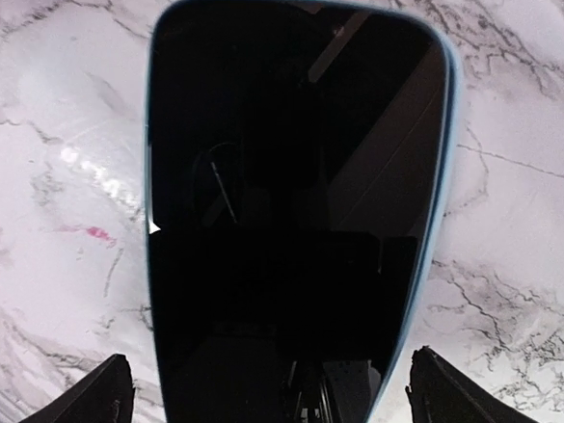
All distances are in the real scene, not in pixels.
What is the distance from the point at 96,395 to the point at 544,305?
16.2 centimetres

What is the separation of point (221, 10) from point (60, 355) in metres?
0.152

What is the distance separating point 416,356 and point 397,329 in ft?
0.045

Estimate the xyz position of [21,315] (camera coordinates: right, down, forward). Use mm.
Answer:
(-117, 48, 113)

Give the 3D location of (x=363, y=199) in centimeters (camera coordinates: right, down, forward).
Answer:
(2.4, -0.3, 9.4)

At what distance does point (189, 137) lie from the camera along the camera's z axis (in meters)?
0.091

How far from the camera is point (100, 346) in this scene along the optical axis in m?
0.114

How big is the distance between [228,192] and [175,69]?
0.129ft

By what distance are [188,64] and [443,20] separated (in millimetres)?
77

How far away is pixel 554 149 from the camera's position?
0.089m

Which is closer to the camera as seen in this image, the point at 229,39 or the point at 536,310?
the point at 229,39

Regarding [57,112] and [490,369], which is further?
[490,369]

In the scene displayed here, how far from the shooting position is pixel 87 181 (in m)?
0.096

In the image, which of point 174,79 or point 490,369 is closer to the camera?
point 174,79

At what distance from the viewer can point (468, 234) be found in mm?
98

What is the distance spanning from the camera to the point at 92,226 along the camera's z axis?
100 mm

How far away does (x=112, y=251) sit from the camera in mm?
102

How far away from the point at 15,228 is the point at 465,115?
0.542 feet

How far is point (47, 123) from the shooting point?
9.1cm

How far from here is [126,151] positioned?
9.4cm

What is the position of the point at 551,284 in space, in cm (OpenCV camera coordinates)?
(11.0, 3.0, 10.2)
